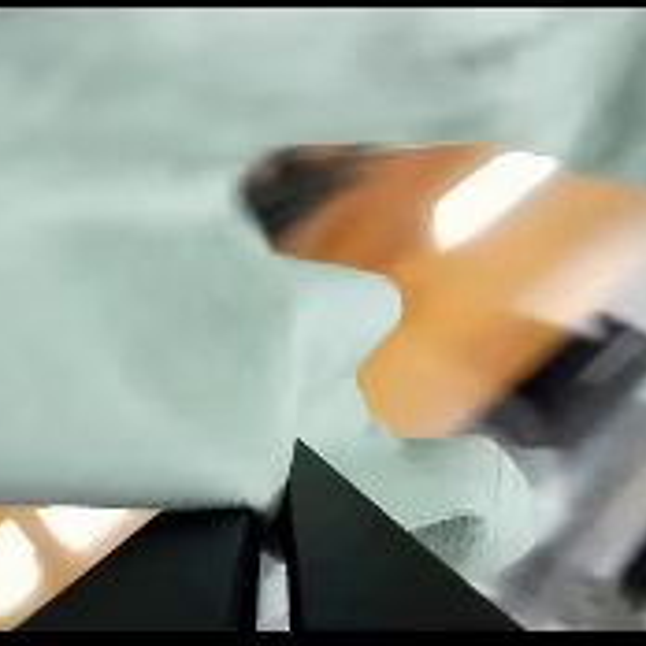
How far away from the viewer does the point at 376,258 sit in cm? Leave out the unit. 32.8
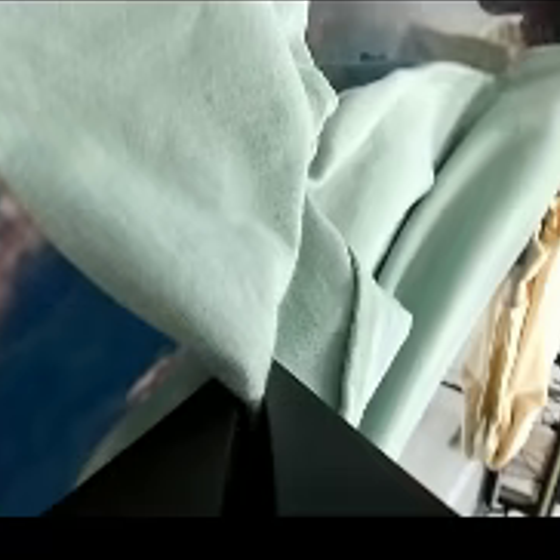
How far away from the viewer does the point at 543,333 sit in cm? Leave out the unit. 80.6
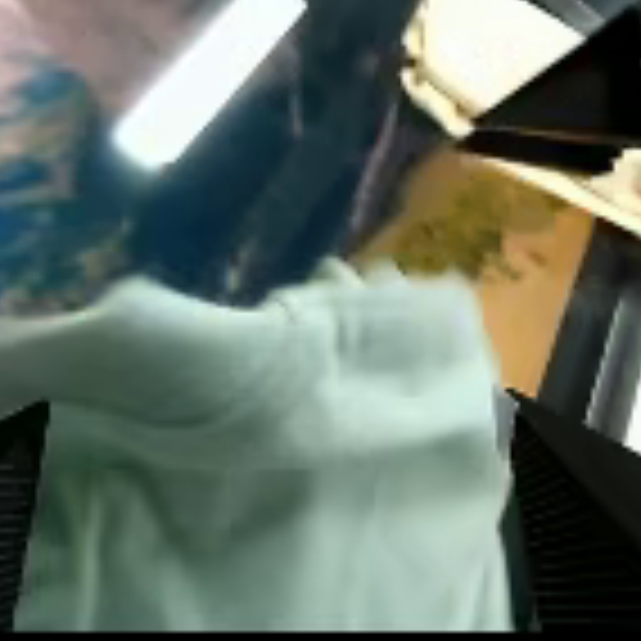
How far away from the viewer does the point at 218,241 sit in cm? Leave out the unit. 67.9
